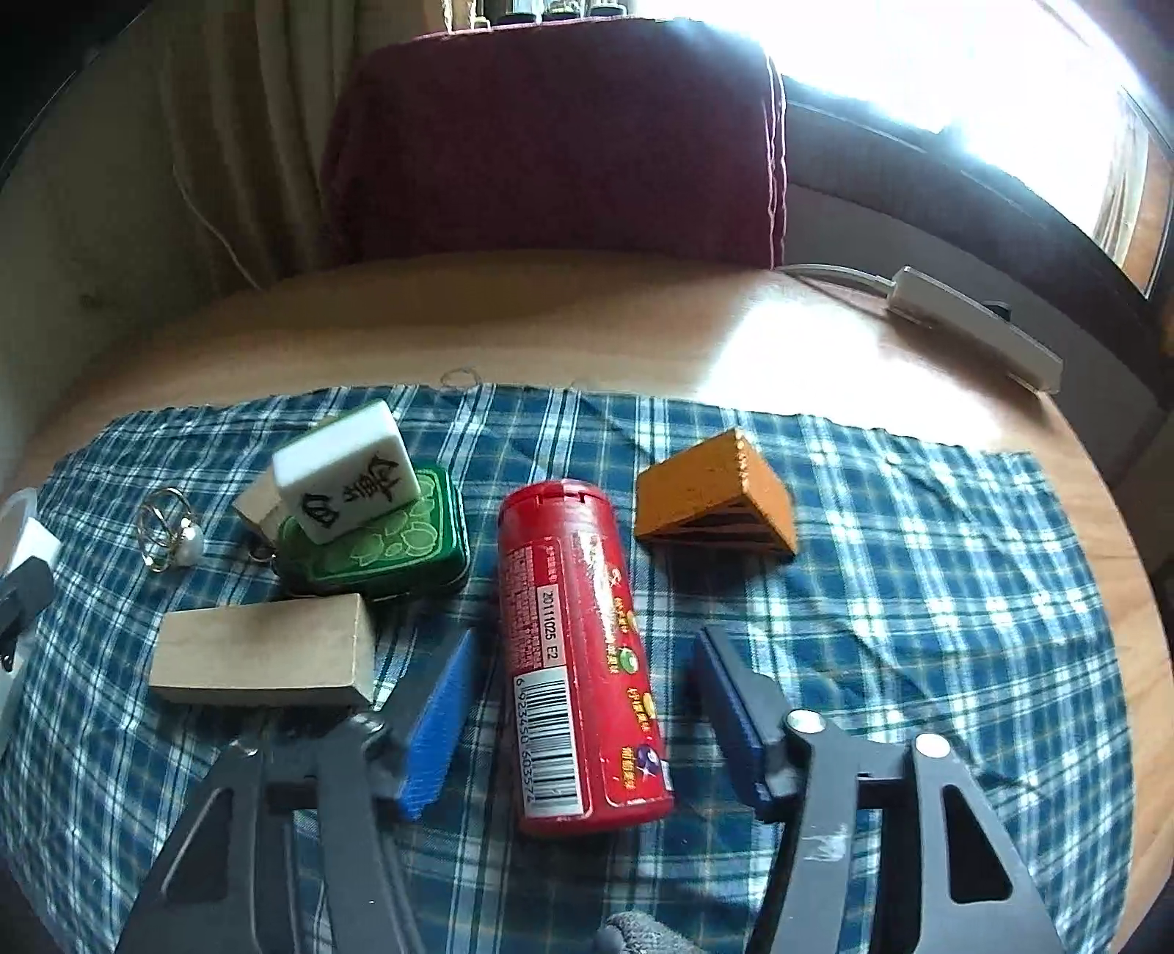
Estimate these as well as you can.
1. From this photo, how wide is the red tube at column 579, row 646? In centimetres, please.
3.5 cm.
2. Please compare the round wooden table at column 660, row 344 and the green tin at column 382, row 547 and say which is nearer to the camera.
The green tin.
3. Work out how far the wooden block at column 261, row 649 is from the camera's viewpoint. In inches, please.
4.3 in.
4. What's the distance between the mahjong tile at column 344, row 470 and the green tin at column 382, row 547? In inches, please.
1.1 in.
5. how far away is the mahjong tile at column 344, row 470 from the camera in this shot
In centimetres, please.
11.3 cm.
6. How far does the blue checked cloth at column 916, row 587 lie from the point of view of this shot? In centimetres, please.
14.5 cm.
